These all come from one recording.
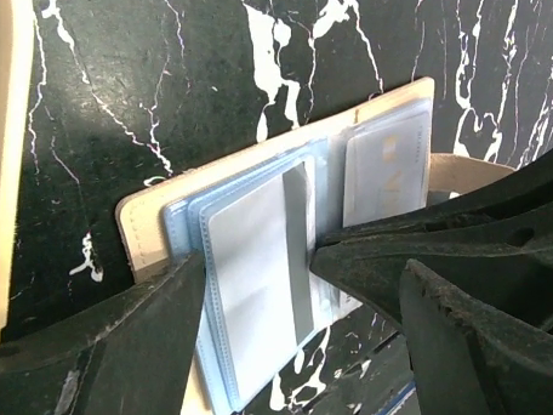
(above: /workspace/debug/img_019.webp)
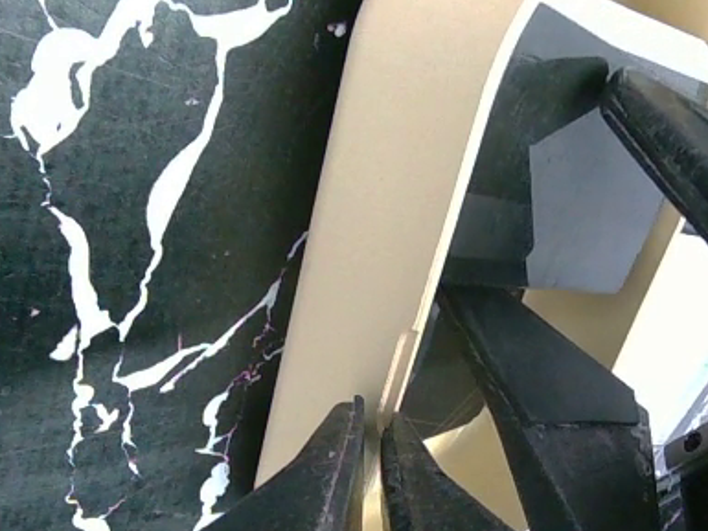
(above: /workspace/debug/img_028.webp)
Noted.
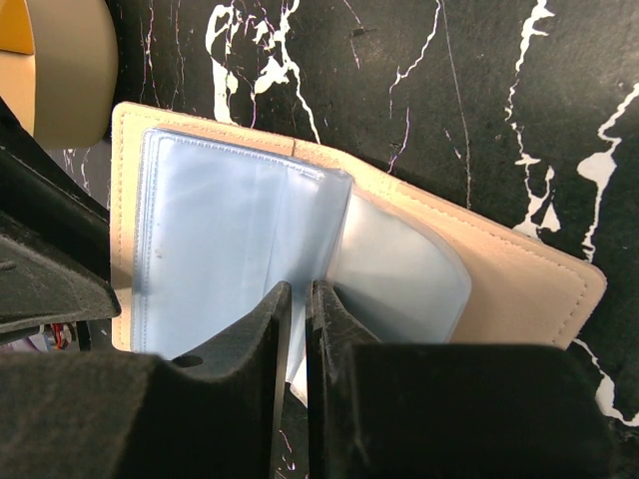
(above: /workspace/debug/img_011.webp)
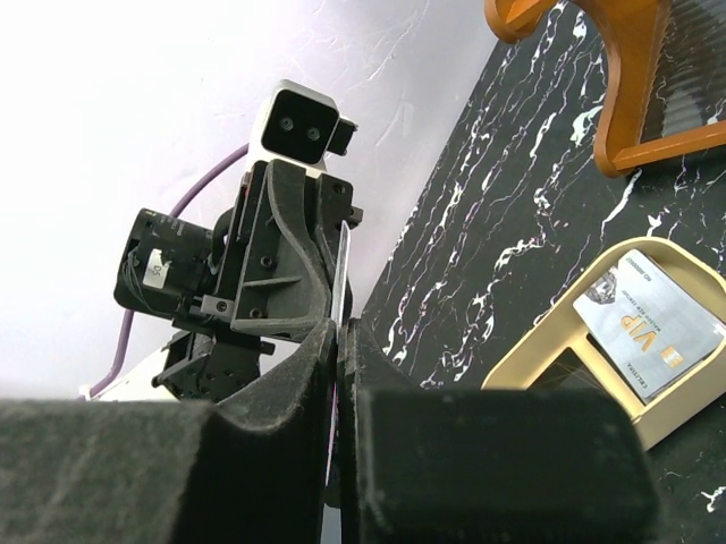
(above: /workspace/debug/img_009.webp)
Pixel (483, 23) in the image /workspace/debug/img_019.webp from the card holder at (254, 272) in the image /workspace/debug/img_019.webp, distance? 17.8 cm.
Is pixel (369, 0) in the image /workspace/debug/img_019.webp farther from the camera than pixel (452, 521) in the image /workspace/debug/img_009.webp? Yes.
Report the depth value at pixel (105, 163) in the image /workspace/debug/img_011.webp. 26.1 cm.
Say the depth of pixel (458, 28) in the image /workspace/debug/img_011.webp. 10.3 cm.
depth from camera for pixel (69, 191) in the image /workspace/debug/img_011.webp 14.9 cm.
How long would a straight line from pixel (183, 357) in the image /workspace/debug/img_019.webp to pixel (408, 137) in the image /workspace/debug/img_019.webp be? 13.7 cm.
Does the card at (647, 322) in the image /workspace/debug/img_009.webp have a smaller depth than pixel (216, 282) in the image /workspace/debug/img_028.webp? No.
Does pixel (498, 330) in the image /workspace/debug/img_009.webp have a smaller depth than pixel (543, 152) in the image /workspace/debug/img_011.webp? No.
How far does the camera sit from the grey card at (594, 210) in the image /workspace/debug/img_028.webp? 17.7 cm.
